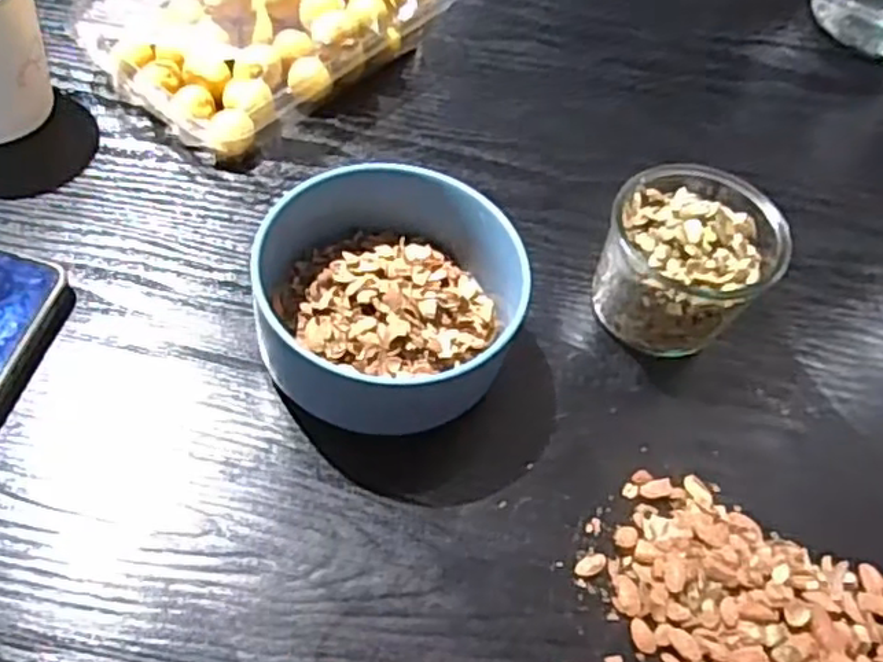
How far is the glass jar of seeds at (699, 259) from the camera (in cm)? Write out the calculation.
Opposite edges: (597, 261), (790, 261)
Real size ≈ 9.5 cm
Size in the image = 790 − 597 = 193 px
Focal length ≈ 800 px
Distance = focal length × real size ÷ size in the image = 800 × 9.5 ÷ 193 = 39.4 cm
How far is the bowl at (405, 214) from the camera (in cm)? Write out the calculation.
Opposite edges: (252, 299), (531, 299)
Real size ≈ 13.2 cm
Size in the image = 531 − 252 = 279 px
Distance = focal length × real size ÷ size in the image = 800 × 13.2 ÷ 279 = 37.8 cm
